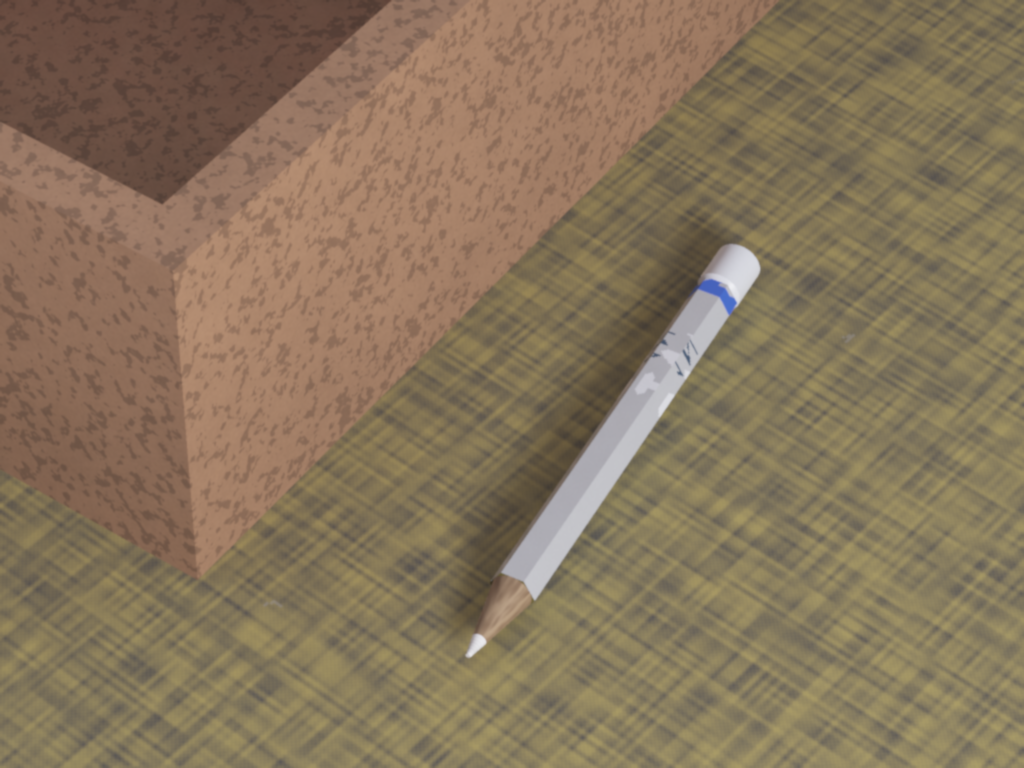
the surface at <19, 49> distance from viewpoint - 70 cm.
the surface at <254, 405> z-depth - 60 cm.
the surface at <478, 86> observed depth - 62 cm.
